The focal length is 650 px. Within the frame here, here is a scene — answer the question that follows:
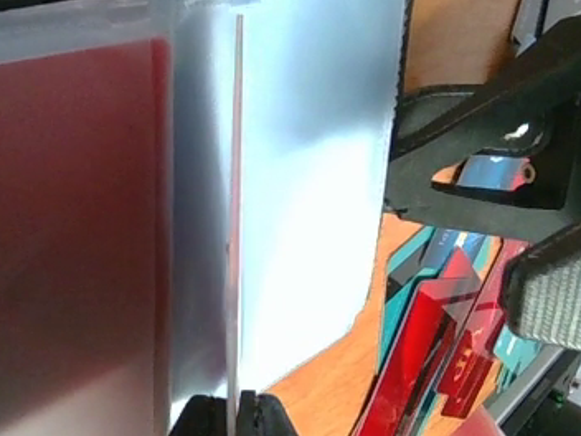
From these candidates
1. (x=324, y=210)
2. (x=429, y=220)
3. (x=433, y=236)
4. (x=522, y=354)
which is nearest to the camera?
(x=324, y=210)

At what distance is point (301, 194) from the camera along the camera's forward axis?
13.5 cm

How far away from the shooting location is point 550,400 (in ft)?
1.607

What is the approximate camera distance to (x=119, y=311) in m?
0.103

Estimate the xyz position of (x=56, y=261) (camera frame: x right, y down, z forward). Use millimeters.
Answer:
(-33, 6, 89)

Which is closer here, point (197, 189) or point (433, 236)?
point (197, 189)

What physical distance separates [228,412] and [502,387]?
354mm

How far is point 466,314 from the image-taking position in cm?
28.7

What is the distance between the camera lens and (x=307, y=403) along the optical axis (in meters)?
0.198

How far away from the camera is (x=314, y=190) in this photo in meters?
0.139

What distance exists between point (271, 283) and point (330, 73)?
4.5 cm

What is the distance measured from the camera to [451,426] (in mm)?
351

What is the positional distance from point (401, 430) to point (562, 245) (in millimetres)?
178

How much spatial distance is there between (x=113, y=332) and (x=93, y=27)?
49 mm

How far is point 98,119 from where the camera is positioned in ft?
0.287

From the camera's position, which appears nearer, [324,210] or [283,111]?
[283,111]

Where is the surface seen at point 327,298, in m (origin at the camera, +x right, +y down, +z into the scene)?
(0.009, 0.020, 0.161)

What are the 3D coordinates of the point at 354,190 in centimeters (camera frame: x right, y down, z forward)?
(1.4, -0.6, 15.2)

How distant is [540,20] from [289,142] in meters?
0.149

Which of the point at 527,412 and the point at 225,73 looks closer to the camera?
the point at 225,73

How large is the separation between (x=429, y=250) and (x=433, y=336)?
0.048 metres

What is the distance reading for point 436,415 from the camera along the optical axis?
317 mm

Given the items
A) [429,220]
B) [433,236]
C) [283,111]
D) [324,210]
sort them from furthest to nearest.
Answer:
[433,236]
[429,220]
[324,210]
[283,111]
